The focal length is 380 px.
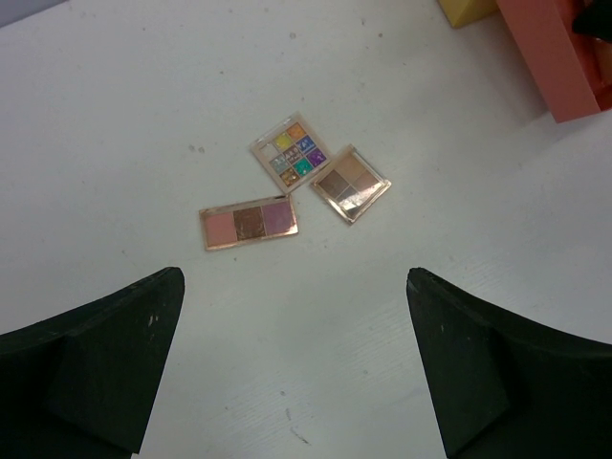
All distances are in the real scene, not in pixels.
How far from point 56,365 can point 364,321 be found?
0.36 meters

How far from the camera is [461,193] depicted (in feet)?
1.43

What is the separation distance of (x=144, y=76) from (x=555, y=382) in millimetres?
490

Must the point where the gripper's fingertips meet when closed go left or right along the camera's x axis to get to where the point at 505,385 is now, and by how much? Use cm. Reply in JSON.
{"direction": "right", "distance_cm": 4.6}

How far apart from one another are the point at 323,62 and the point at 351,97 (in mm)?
54

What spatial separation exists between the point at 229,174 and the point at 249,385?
0.23 m

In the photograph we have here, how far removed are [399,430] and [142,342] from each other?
0.37 m

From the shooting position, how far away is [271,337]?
407 millimetres

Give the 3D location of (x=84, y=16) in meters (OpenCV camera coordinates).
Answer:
(-0.267, -0.260, 0.440)

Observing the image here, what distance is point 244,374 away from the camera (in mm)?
401

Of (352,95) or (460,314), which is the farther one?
(352,95)

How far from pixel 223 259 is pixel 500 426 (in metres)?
0.36

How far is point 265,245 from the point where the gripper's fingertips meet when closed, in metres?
0.27

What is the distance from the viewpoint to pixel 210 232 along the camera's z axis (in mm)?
415

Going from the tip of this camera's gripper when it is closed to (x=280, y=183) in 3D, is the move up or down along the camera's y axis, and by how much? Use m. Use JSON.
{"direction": "up", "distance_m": 0.074}

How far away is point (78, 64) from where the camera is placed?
43.3 cm

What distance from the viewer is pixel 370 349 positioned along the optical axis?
0.41 meters

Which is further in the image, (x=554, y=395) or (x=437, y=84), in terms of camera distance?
(x=437, y=84)

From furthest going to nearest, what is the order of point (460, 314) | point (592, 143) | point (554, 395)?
point (592, 143)
point (460, 314)
point (554, 395)

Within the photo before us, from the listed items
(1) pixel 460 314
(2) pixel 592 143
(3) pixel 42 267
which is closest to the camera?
(1) pixel 460 314

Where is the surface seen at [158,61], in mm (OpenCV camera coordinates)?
(-178, -205, 439)

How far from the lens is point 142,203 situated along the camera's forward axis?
1.372ft

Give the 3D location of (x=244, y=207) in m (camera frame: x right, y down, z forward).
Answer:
(-0.072, -0.031, 0.418)

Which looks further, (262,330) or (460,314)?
(262,330)

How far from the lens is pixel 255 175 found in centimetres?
42.7

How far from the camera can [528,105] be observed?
1.487 feet

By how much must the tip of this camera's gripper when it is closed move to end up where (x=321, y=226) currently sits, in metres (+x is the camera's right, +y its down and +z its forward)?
(0.021, -0.026, 0.275)
